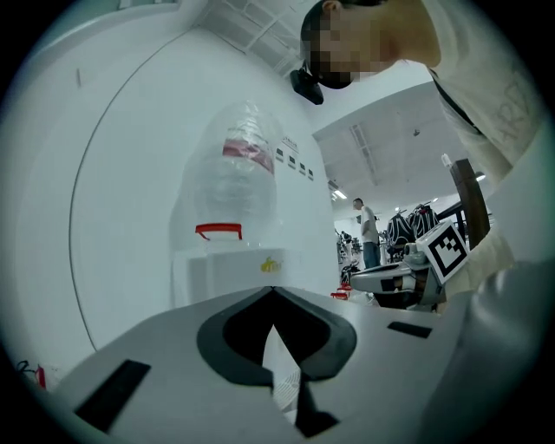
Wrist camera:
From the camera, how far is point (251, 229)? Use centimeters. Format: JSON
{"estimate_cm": 31.6}
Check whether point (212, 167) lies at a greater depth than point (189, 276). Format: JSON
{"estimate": true}
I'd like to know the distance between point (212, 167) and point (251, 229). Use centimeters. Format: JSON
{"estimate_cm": 17.6}
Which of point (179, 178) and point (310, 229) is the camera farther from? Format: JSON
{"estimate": "point (310, 229)"}
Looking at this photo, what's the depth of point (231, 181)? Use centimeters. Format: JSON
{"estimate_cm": 27.6}
